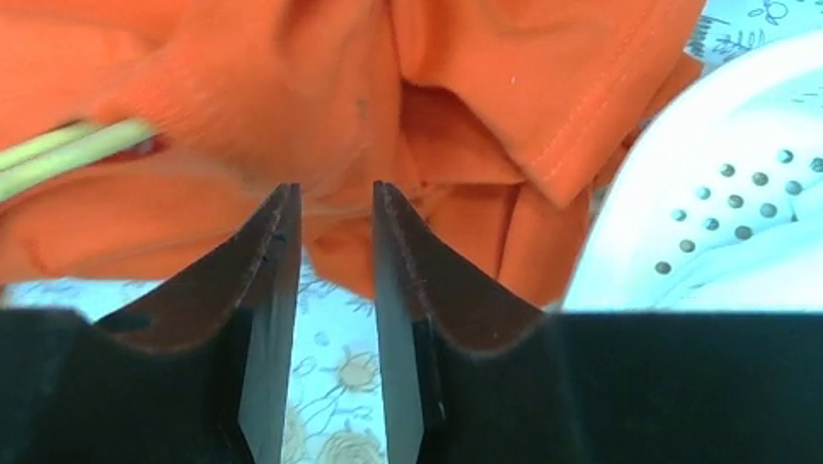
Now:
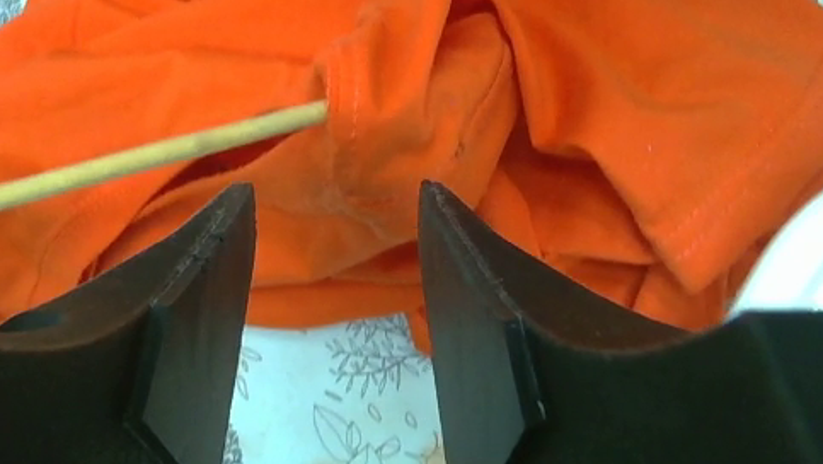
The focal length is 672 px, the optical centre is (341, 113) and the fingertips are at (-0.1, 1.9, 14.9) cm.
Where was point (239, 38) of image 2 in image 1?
out of view
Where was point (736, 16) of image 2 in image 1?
out of view
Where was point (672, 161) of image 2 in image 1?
[535, 88]
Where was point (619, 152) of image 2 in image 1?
[486, 87]
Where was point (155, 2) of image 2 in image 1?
out of view
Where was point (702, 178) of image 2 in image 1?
[564, 100]
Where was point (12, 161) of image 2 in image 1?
out of view
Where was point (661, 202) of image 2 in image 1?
[527, 130]
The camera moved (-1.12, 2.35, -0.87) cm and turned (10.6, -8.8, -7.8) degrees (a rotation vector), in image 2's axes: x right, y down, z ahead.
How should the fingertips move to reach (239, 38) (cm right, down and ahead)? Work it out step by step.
Match in image 1: out of view, so can't triangulate
Depth ≈ 29.0 cm
Right of the camera = (x - centre x) · depth / focal length = (239 - 341) · 29.0 / 672 = -4.4 cm
Down from the camera = (y - centre y) · depth / focal length = (38 - 113) · 29.0 / 672 = -3.2 cm
Offset = (right, down, depth) - fingertips = (-4.4, -3.2, 29.0) - (-0.1, 1.9, 14.9) = (-4.3, -5.1, 14.1) cm
Would the fingertips close on that exact spot? no
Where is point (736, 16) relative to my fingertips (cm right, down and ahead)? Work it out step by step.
Match in image 1: out of view, so can't triangulate
Depth ≈ 21.8 cm
Right of the camera ≈ 13.0 cm
Down from the camera ≈ -3.2 cm
Offset = (right, down, depth) - fingertips = (13.0, -3.2, 21.8) - (-0.1, 1.9, 14.9) = (13.1, -5.1, 6.9) cm
Would the fingertips close on that exact spot? no
